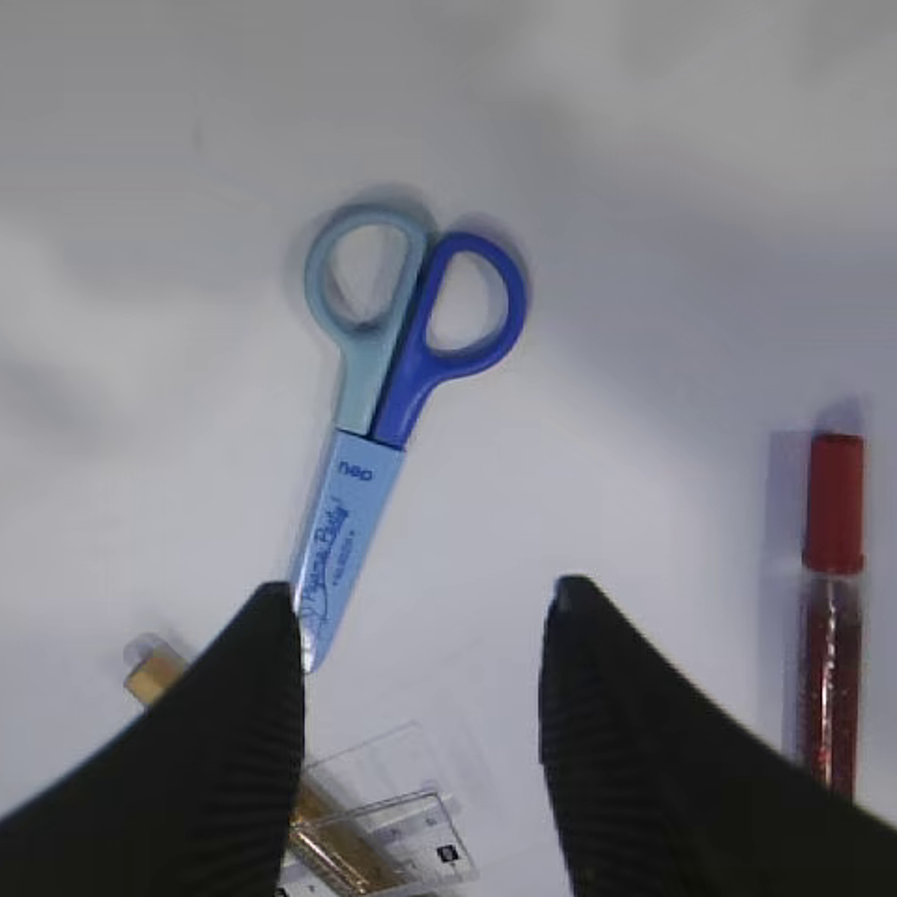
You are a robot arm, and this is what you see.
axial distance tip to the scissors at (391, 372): 10 cm.
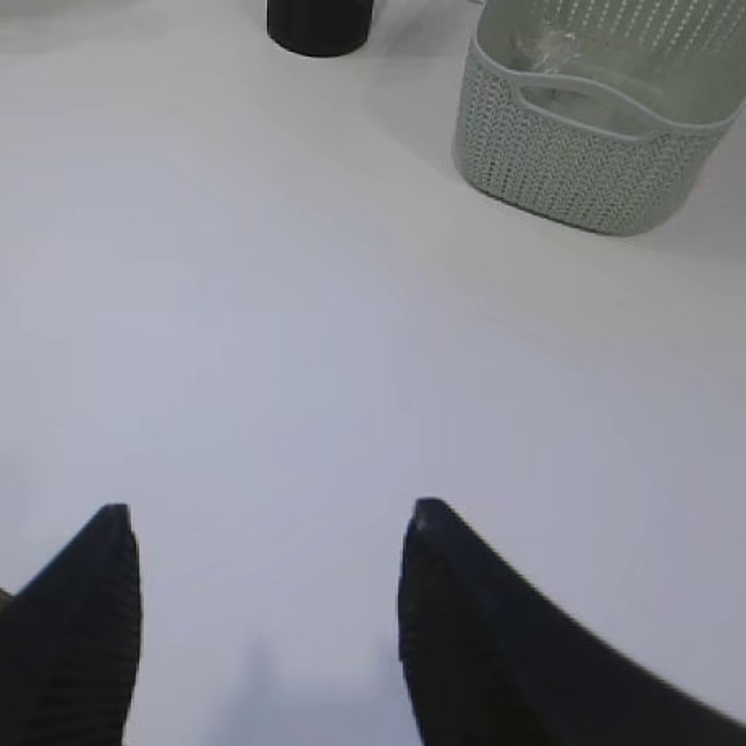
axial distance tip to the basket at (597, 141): 34 cm.
